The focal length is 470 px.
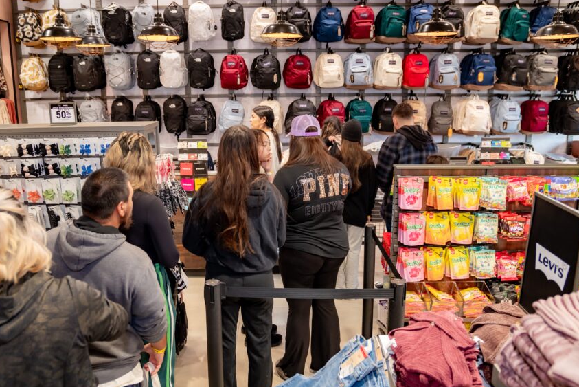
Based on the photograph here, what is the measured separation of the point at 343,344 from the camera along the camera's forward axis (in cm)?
356

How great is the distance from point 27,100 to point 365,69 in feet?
16.3

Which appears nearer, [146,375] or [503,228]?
[146,375]

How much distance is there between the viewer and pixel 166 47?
6.38 metres

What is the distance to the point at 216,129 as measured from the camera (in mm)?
6819

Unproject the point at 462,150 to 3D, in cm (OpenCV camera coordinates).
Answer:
(227, -57, 631)

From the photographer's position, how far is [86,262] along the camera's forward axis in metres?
1.65

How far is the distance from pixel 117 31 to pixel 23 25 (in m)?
1.33

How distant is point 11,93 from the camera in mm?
6649

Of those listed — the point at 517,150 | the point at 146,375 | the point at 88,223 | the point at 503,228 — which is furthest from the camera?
the point at 517,150

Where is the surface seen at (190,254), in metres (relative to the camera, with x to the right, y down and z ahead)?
(-1.04, 0.64, 4.89)

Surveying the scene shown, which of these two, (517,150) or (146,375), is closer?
(146,375)

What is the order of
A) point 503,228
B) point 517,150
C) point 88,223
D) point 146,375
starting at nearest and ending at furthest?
point 88,223
point 146,375
point 503,228
point 517,150

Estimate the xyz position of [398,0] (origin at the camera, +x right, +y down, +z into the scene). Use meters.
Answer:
(1.48, -2.64, 6.50)

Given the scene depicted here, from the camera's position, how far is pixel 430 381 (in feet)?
3.67

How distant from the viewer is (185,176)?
457cm

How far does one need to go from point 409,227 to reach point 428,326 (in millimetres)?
2011

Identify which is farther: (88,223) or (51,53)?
(51,53)

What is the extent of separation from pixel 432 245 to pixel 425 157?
0.76 metres

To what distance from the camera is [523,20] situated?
611 cm

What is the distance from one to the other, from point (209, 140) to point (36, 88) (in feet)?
8.08

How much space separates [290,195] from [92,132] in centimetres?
207

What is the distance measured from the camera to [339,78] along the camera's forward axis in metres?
6.21
